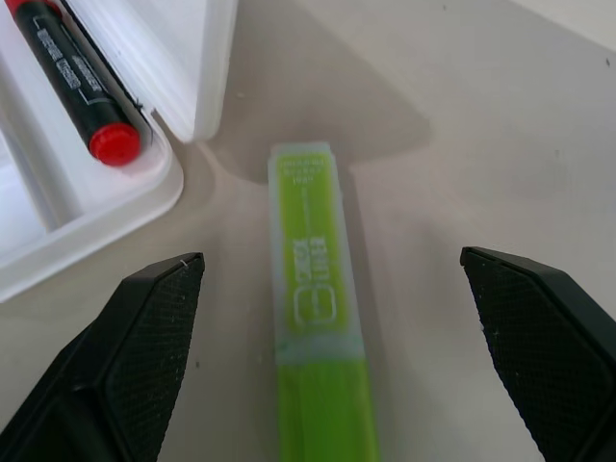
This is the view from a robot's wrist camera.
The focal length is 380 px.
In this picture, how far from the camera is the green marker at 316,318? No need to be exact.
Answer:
Approx. 4 inches
